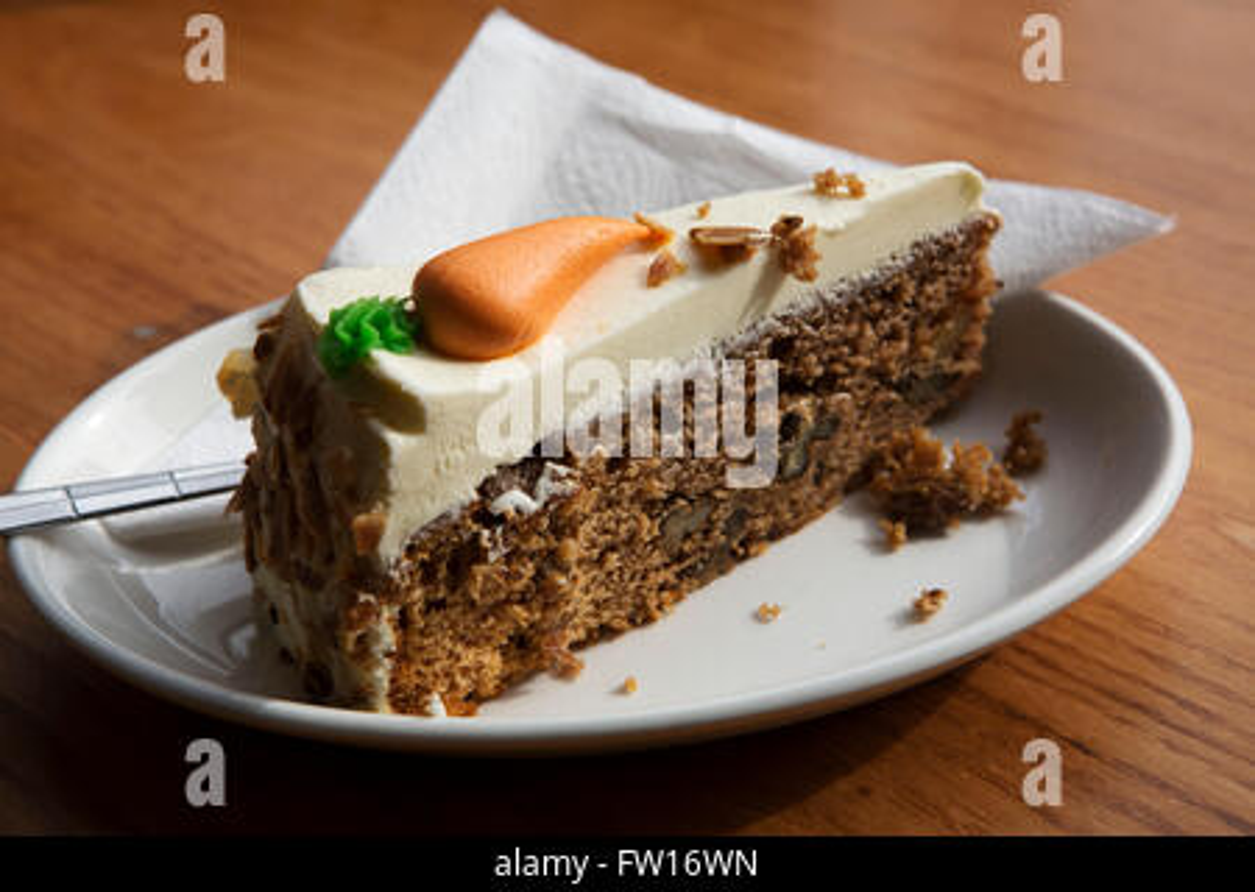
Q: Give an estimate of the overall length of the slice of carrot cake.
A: 12.5 centimeters
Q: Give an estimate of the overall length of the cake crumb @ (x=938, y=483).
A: 2.6 centimeters
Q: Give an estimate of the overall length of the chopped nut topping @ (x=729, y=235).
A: 1.3 centimeters
